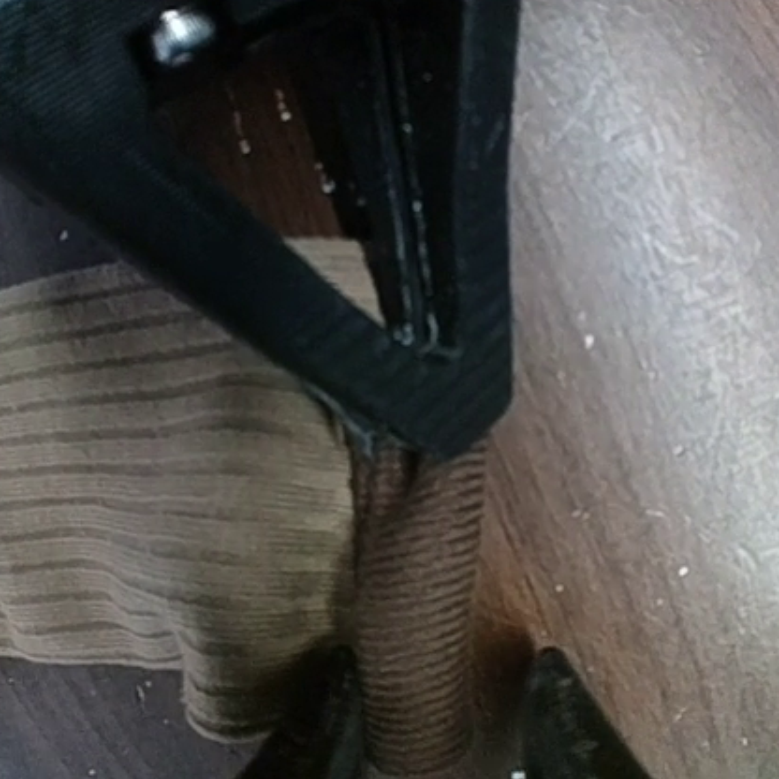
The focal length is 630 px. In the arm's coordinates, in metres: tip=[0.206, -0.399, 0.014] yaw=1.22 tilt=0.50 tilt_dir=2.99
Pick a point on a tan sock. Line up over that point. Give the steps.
Tan sock: pixel (73, 476)
Where the gripper would land: (444, 676)
Error right in the image ≈ -0.068 m
Error up in the image ≈ 0.031 m
Image right, in the arm's axes = (cos(yaw), sin(yaw)) = (cos(1.22), sin(1.22)) = (0.344, 0.939)
Image up, in the arm's axes = (-sin(yaw), cos(yaw)) = (-0.939, 0.344)
Move = error right × image right + error up × image up = -0.068 × (0.344, 0.939) + 0.031 × (-0.939, 0.344) = (-0.053, -0.053) m
Goal = tip + move = (0.206, -0.399) + (-0.053, -0.053) = (0.153, -0.452) m
Distance to move = √((-0.053)² + (-0.053)²) = 0.075 m
Lined up to begin with (within 0.02 m)? 0.075 ≥ 0.02, so no
